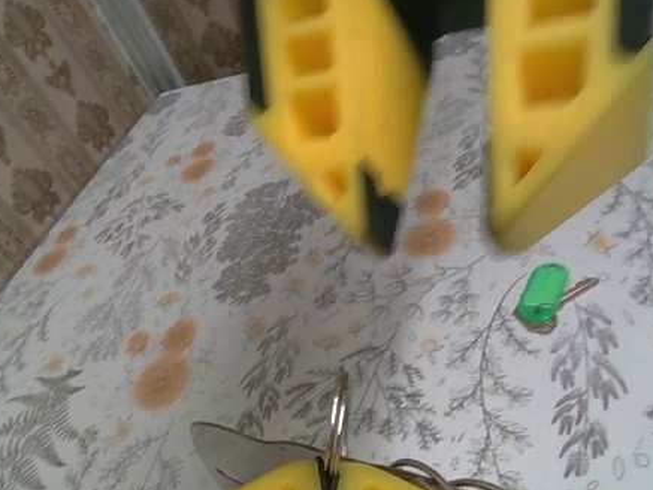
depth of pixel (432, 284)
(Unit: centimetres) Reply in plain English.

In camera coordinates, pixel (432, 284) has a depth of 39.2 centimetres.

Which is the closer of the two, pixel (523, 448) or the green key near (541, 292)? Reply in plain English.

Between pixel (523, 448) and the green key near (541, 292), the lens is nearest to pixel (523, 448).

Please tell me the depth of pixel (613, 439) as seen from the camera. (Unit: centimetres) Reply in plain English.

In camera coordinates, pixel (613, 439) has a depth of 27.6 centimetres.

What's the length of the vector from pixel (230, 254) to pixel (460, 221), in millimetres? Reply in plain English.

The segment joining pixel (230, 254) and pixel (460, 221) has a length of 194 millimetres.

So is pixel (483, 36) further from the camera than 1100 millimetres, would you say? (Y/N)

N

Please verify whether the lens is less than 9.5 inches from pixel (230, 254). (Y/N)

N

